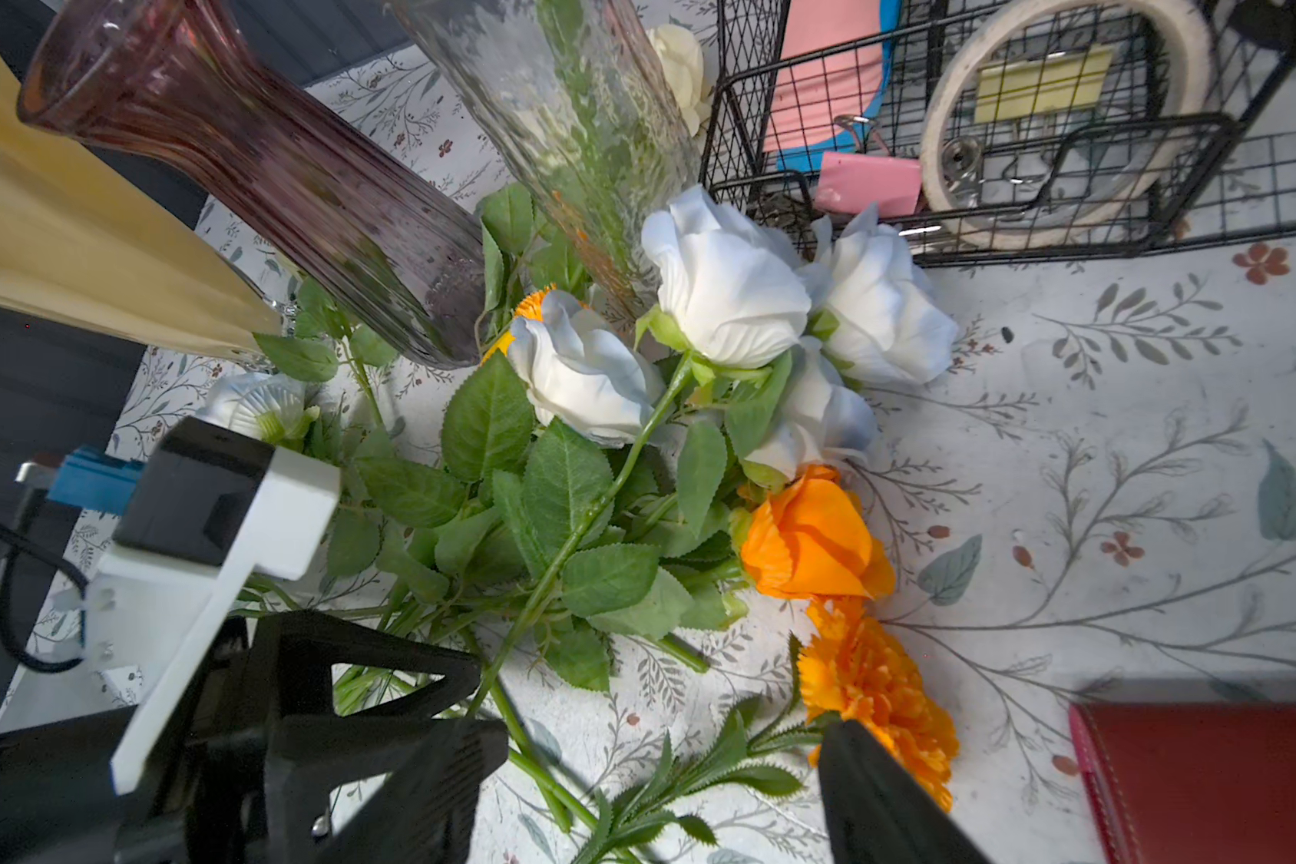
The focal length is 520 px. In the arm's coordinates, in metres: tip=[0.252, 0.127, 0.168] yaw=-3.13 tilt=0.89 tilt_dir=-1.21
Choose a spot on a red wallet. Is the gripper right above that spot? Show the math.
Red wallet: pixel (1248, 806)
Going straight down, the gripper lands at: (791, 697)
Gap right in the picture ≈ 0.137 m
Gap up in the picture ≈ -0.023 m
Picture right, in the arm's axes = (cos(yaw), sin(yaw)) = (cos(-3.13), sin(-3.13)) = (-1.000, -0.012)
Picture up, in the arm's axes = (-sin(yaw), cos(yaw)) = (0.012, -1.000)
Move = gap right × picture right + gap up × picture up = 0.137 × (-1.000, -0.012) + (-0.023) × (0.012, -1.000) = (-0.137, 0.021) m
Goal = tip + move = (0.252, 0.127) + (-0.137, 0.021) = (0.115, 0.148) m
Distance to move = √((-0.137)² + 0.021²) = 0.139 m
Lined up (within 0.02 m)? 0.139 ≥ 0.02, so no
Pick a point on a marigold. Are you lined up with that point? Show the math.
Marigold: pixel (873, 696)
Going straight down, the gripper lands at: (791, 697)
Gap right in the picture ≈ 0.035 m
Gap up in the picture ≈ 0.004 m
Picture right, in the arm's axes = (cos(yaw), sin(yaw)) = (cos(-3.13), sin(-3.13)) = (-1.000, -0.012)
Picture up, in the arm's axes = (-sin(yaw), cos(yaw)) = (0.012, -1.000)
Move = gap right × picture right + gap up × picture up = 0.035 × (-1.000, -0.012) + 0.004 × (0.012, -1.000) = (-0.035, -0.004) m
Goal = tip + move = (0.252, 0.127) + (-0.035, -0.004) = (0.217, 0.123) m
Distance to move = √((-0.035)² + (-0.004)²) = 0.035 m
Lined up (within 0.02 m)? 0.035 ≥ 0.02, so no
